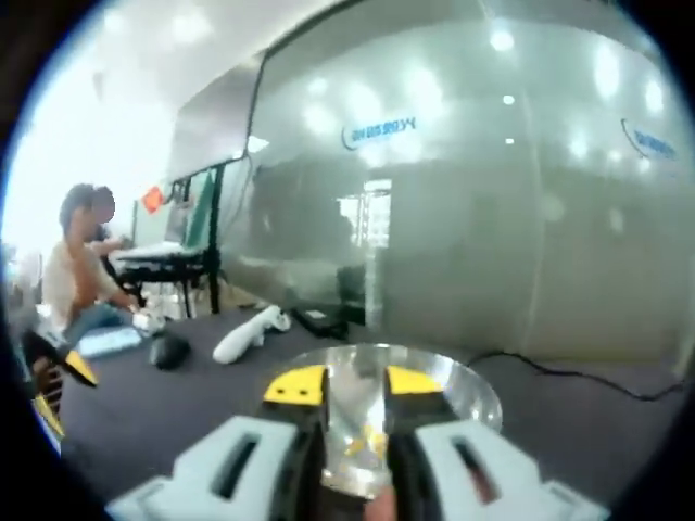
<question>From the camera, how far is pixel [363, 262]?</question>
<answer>623 millimeters.</answer>
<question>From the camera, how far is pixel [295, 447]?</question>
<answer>44 millimeters.</answer>
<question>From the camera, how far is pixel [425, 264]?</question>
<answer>515 millimeters.</answer>
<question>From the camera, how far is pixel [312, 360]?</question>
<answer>226 millimeters.</answer>
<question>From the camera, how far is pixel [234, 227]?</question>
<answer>1078 millimeters.</answer>
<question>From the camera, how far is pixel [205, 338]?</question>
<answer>391 millimeters.</answer>
